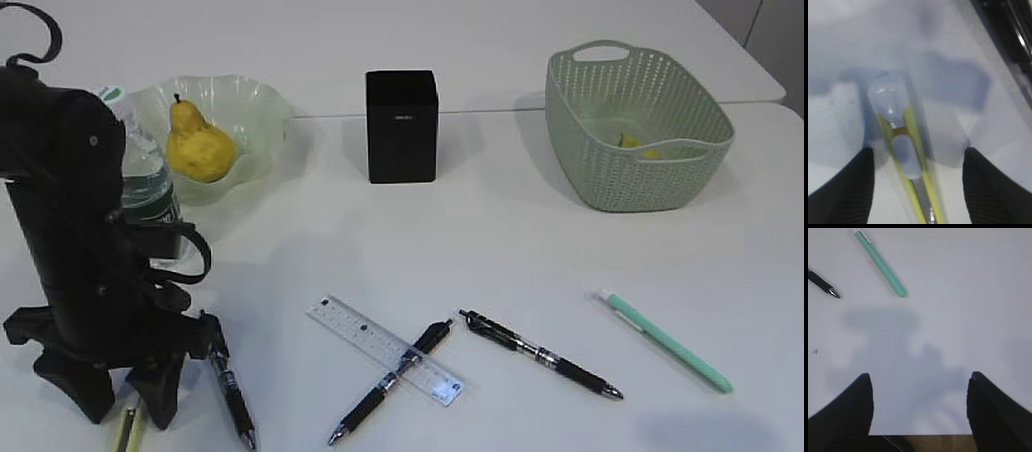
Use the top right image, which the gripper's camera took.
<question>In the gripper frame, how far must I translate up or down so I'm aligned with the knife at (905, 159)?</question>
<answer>0.9cm up</answer>
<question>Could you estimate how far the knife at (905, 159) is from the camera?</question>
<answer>around 10.9cm</answer>
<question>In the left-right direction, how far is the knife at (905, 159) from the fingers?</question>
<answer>0.6cm to the left</answer>
